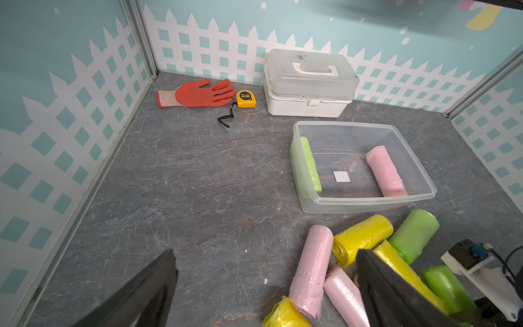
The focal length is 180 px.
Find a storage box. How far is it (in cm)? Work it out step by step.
Location: (311, 81)
Opposite edges: (264, 81), (357, 85)
Apparent size = √((357 − 264)² + (85 − 81)²) = 93 px
Actual size ≈ 26.6 cm
Depth = focal length × actual size / apparent size = 180 × 26.6 / 93 = 51.5 cm
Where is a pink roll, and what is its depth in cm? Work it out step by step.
Location: (306, 292)
Opposite edges: (297, 268), (326, 273)
Apparent size = √((326 − 297)² + (273 − 268)²) = 29 px
Actual size ≈ 5.0 cm
Depth = focal length × actual size / apparent size = 180 × 5.0 / 29 = 31.0 cm
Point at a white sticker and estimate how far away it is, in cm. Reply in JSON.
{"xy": [340, 175], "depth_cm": 48.4}
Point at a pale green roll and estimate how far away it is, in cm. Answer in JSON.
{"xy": [414, 233], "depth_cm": 38.6}
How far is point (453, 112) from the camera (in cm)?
77.0
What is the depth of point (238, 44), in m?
0.587
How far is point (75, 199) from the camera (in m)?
0.386
